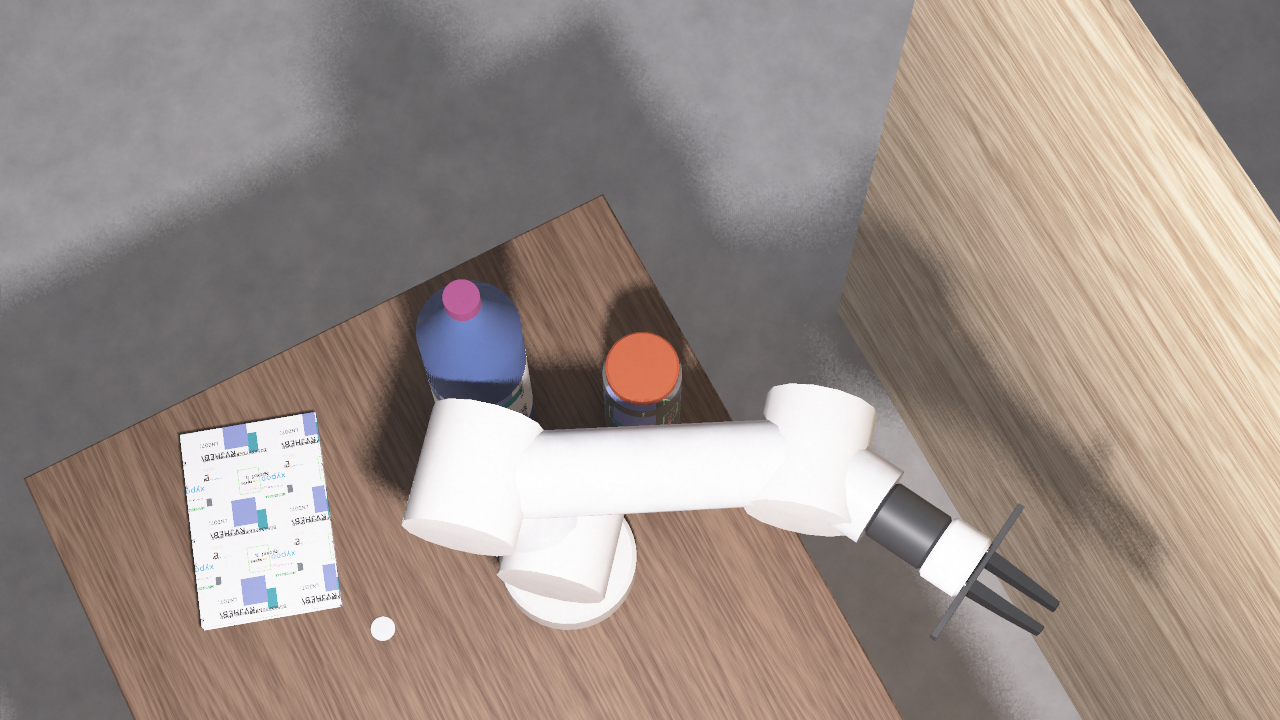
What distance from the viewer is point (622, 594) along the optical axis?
192.0 cm

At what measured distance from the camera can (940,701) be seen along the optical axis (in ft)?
8.94

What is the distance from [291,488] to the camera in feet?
6.48

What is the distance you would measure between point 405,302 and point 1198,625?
85.4 centimetres

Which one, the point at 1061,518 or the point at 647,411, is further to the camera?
the point at 1061,518

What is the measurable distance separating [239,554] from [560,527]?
34.6cm

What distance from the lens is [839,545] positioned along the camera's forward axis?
2.79 m

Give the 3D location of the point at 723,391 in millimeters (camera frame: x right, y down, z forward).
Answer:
(111, 42, 2858)

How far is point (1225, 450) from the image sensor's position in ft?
6.17

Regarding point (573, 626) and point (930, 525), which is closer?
point (930, 525)

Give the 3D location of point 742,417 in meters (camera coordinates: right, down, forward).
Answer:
(0.136, 0.076, 2.846)

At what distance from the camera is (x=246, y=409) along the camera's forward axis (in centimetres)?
201.0

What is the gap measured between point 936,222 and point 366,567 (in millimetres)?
757

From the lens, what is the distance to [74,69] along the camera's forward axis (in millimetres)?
3012

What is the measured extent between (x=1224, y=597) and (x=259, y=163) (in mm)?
1503

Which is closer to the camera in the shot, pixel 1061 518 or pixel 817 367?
pixel 1061 518

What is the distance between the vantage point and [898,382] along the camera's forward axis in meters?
2.78

